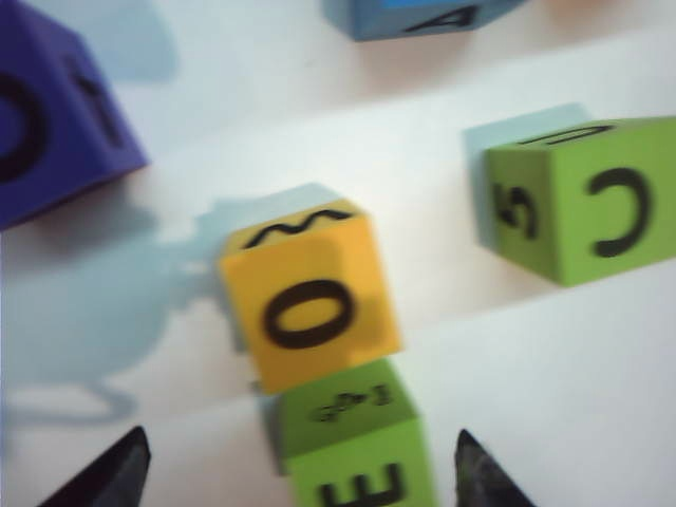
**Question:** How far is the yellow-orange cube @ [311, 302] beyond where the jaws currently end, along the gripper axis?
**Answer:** That'd be 65 mm.

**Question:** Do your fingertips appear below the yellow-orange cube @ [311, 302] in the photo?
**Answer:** Yes.

